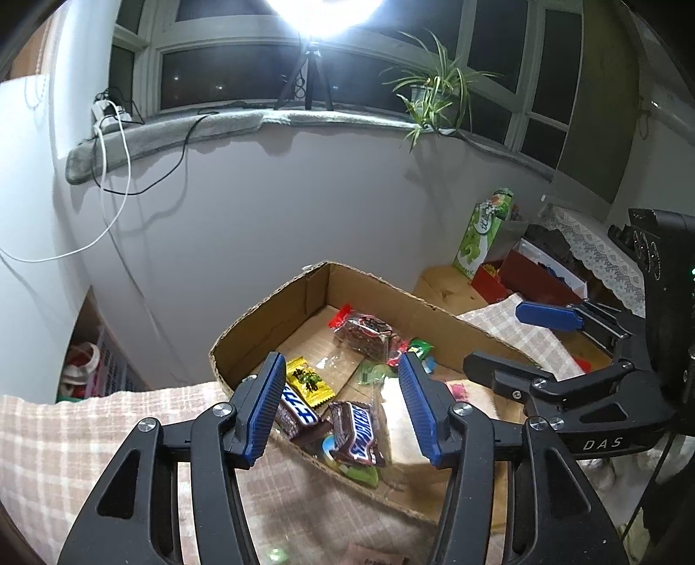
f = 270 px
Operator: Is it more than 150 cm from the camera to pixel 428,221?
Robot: Nope.
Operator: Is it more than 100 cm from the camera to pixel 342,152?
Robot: Nope.
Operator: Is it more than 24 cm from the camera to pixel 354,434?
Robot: Nope.
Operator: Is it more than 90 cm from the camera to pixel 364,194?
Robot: Nope.
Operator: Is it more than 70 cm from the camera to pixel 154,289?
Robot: Nope.
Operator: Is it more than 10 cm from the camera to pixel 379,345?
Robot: Yep.
